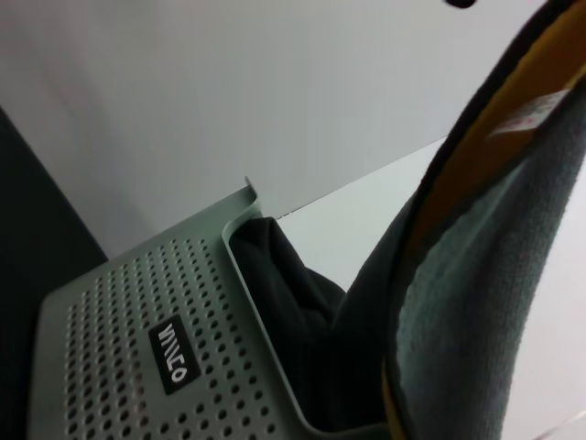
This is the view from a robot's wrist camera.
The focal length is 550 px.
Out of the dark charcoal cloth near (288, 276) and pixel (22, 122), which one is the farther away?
pixel (22, 122)
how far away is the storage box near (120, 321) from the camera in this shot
0.367 meters
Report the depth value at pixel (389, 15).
0.650 meters
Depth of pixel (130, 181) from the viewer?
0.611 meters
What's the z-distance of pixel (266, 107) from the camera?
0.641 meters
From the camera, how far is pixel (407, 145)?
0.755 meters
